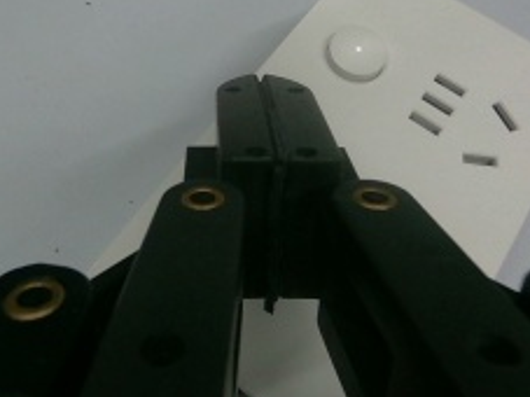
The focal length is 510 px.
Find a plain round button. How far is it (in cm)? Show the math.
Pixel: (356, 45)
Edge pixels: (328, 53), (386, 53)
Apparent size = 386 - 328 = 58 px
Physical size ≈ 1.5 cm
Depth = focal length * physical size / apparent size = 510 * 1.5 / 58 = 13.2 cm
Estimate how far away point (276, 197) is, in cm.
8.2
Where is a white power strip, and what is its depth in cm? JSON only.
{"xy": [444, 96], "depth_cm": 12.2}
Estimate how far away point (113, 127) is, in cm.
15.0
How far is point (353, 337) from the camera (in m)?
0.072
